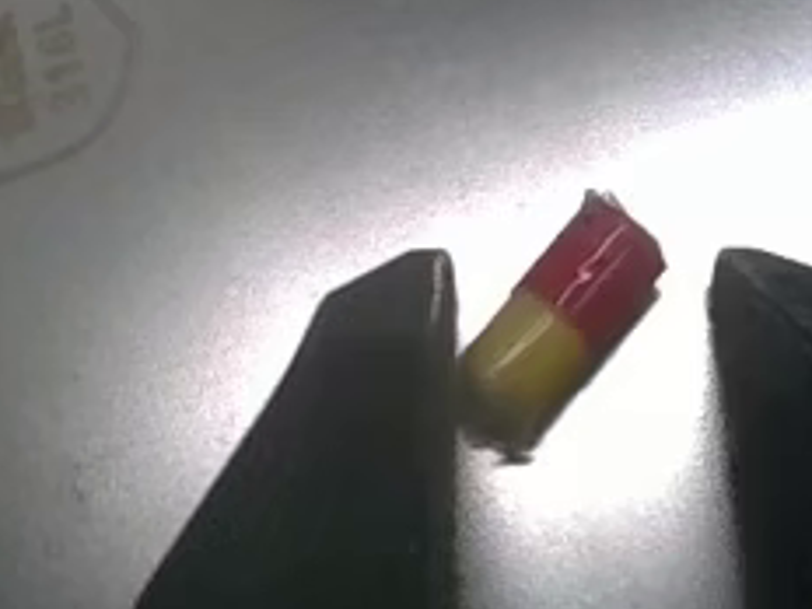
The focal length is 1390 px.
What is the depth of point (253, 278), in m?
0.11
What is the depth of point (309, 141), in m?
0.11
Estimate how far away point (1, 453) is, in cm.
10.5
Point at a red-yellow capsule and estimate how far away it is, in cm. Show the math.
Position in the image: (558, 316)
Edge pixels: (470, 435), (639, 226)
Size in the image = √((639 − 470)² + (435 − 226)²) = 269 px
Actual size ≈ 2.0 cm
Depth = focal length × actual size / size in the image = 1390 × 2.0 / 269 = 10.3 cm
